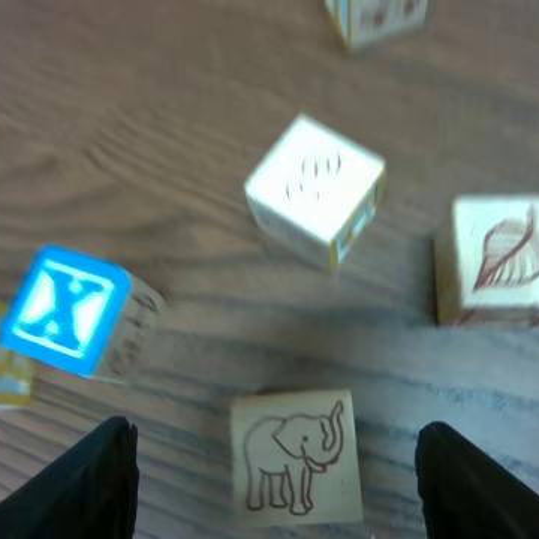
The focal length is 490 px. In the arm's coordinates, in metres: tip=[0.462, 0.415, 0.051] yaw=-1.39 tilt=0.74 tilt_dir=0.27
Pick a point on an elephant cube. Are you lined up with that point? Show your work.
Elephant cube: at (291, 427)
Spot straight below the gripper: (296, 441)
Offset right in the image ≈ -0.001 m
Offset up in the image ≈ 0.003 m
Image right, in the arm's axes = (cos(yaw), sin(yaw)) = (cos(-1.39), sin(-1.39)) = (0.180, -0.984)
Image up, in the arm's axes = (-sin(yaw), cos(yaw)) = (0.984, 0.180)
Move = offset right × image right + offset up × image up = -0.001 × (0.180, -0.984) + 0.003 × (0.984, 0.180) = (0.003, 0.002) m
Target = tip + move = (0.462, 0.415) + (0.003, 0.002) = (0.465, 0.417) m
Distance to move = √(0.003² + 0.002²) = 0.004 m
Lined up (within 0.02 m)? 0.004 < 0.02, so yes
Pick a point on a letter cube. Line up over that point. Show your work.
Letter cube: at (86, 309)
Spot straight below the gripper: (296, 441)
Offset right in the image ≈ -0.058 m
Offset up in the image ≈ 0.033 m
Image right, in the arm's axes = (cos(yaw), sin(yaw)) = (cos(-1.39), sin(-1.39)) = (0.180, -0.984)
Image up, in the arm's axes = (-sin(yaw), cos(yaw)) = (0.984, 0.180)
Move = offset right × image right + offset up × image up = -0.058 × (0.180, -0.984) + 0.033 × (0.984, 0.180) = (0.022, 0.063) m
Target = tip + move = (0.462, 0.415) + (0.022, 0.063) = (0.484, 0.478) m
Distance to move = √(0.022² + 0.063²) = 0.067 m
Lined up to begin with (within 0.02 m)? 0.067 ≥ 0.02, so no
